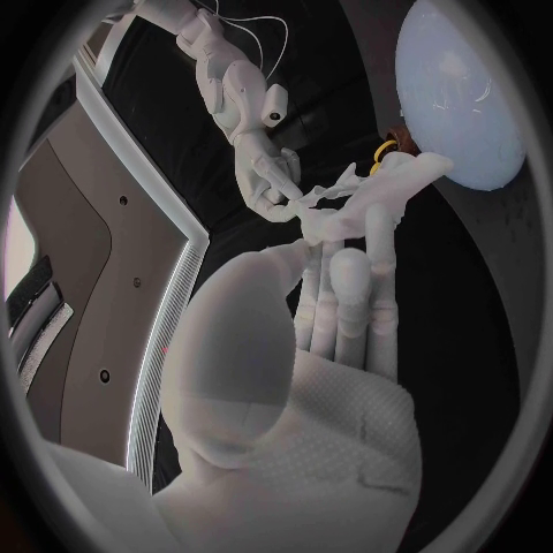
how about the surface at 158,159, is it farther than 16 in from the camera yes
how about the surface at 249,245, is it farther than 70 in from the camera no
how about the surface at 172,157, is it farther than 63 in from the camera no
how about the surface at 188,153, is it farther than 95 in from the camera no
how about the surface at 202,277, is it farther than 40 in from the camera yes
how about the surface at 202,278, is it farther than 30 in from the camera yes
